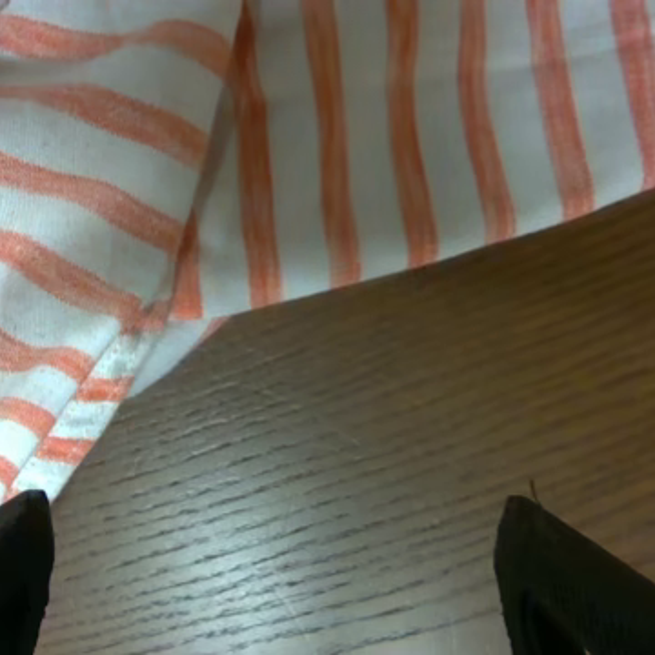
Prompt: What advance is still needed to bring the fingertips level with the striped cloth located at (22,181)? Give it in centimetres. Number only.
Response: 7.2

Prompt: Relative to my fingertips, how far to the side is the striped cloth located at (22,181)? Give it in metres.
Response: left 0.061

